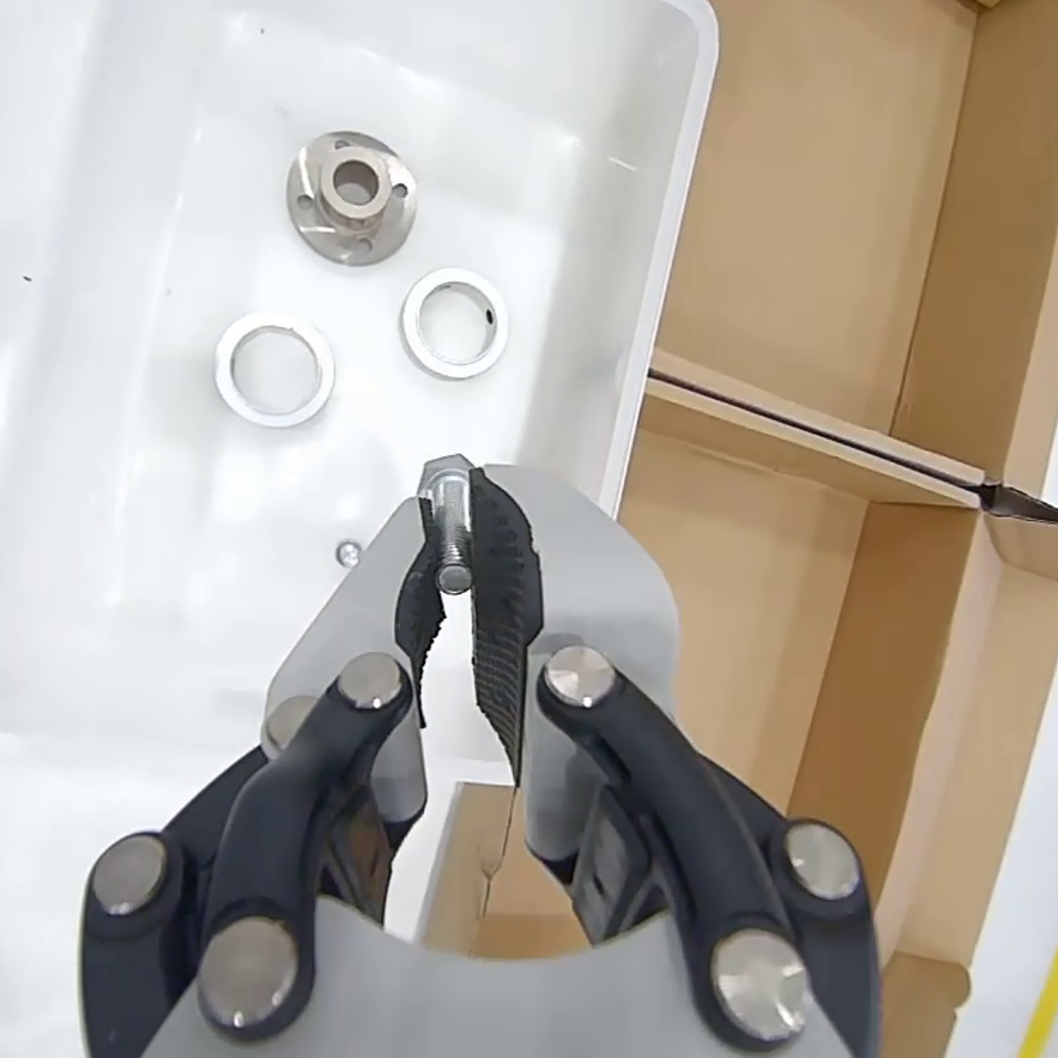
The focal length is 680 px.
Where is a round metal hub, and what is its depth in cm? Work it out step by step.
Pixel: (355, 190)
Opposite edges: (288, 178), (412, 219)
Size in the image = sqrt((412 - 288)^2 + (219 - 178)^2) = 131 px
Physical size ≈ 5.4 cm
Depth = focal length * physical size / size in the image = 680 * 5.4 / 131 = 28.0 cm
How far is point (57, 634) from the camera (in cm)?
27.0
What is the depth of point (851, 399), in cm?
38.7
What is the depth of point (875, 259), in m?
0.383
